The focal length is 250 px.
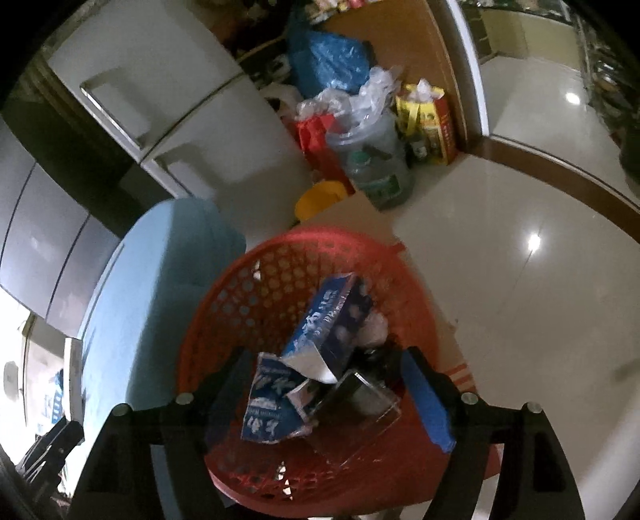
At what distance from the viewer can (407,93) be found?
2.565 feet

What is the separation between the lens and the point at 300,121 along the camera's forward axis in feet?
2.79

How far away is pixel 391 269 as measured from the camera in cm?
16.7

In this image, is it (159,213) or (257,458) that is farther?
(159,213)

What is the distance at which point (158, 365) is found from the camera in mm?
184

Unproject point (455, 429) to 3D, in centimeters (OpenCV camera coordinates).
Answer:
(4.1, 4.7, 5.9)

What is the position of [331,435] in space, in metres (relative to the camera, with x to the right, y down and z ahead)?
(0.007, 0.138, 0.190)

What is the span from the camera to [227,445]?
0.18 metres

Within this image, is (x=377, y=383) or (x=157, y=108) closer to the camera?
(x=377, y=383)

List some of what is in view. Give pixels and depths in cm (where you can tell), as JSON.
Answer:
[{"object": "blue toothpaste box", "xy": [328, 324], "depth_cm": 19.1}, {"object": "red mesh basket", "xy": [240, 304]}]

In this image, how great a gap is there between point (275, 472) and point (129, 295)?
294 millimetres

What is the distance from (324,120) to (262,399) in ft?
3.18

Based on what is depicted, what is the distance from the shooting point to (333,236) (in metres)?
0.21

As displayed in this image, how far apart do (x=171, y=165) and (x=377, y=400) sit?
0.90 meters

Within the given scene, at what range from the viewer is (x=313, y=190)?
2.811 feet

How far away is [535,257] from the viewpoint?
1.859 ft

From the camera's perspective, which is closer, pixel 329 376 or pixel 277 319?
pixel 329 376

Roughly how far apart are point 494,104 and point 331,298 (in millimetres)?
1785
